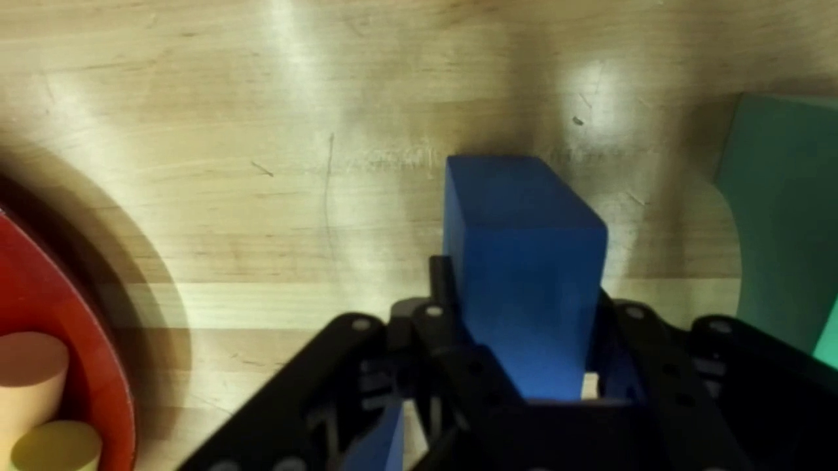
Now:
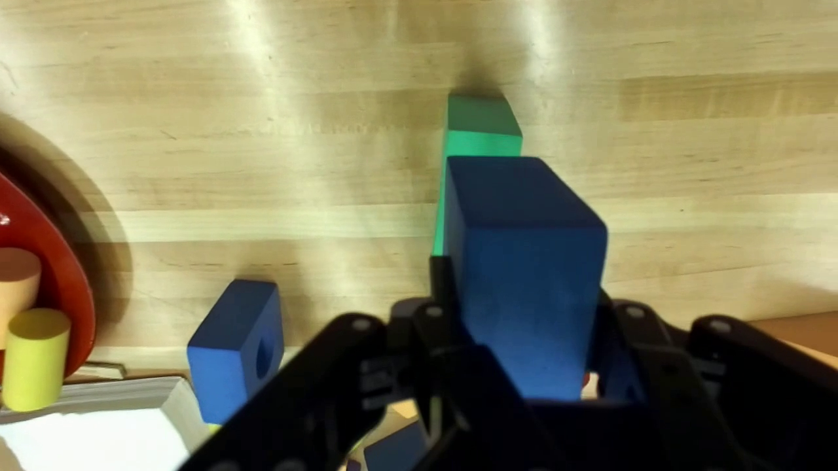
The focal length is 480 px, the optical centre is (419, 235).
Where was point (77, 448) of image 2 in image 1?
out of view
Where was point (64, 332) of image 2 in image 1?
[92, 460]
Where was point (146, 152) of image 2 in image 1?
[226, 196]
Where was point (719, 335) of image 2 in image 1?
on the gripper
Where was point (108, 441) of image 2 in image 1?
out of view
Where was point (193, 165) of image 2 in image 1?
[294, 215]
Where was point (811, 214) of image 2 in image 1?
out of view
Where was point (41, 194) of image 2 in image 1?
[76, 258]
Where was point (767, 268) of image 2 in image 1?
out of view
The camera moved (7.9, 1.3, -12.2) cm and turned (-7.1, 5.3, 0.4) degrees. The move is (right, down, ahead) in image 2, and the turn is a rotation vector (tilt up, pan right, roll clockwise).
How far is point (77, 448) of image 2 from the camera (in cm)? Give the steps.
Match in image 1: out of view, so can't triangulate
Depth by eye ≈ 42.7 cm
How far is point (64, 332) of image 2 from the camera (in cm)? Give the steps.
Match in image 1: (92, 460)
Lens distortion: small
Without the rotation = (92, 460) rotated by (7.1, -5.3, -0.4) degrees = (43, 406)
Shift in y = 406 - 332 = 74 px
Pixels from centre = 406 - 235 = 171 px
Depth = (focal length · move down - pixels from centre · move ahead) / shift = (480 · 1.3 - 171 · (-12.2)) / 74 = (624 - (-2086.2)) / 74 = 2710.2 / 74 = 36.6 cm
